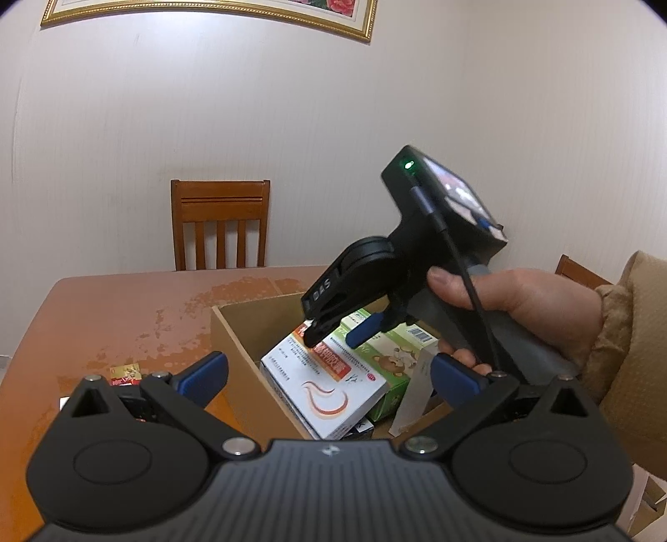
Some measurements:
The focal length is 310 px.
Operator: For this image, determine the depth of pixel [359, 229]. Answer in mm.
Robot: Approx. 1474 mm
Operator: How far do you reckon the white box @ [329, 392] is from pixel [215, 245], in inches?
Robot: Approx. 39.2 in
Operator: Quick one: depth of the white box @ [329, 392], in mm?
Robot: Approx. 280 mm
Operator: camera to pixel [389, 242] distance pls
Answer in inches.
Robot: Approx. 8.5 in
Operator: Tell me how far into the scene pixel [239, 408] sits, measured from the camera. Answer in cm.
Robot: Approx. 28.9 cm
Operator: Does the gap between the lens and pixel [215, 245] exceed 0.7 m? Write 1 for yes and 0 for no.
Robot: 1
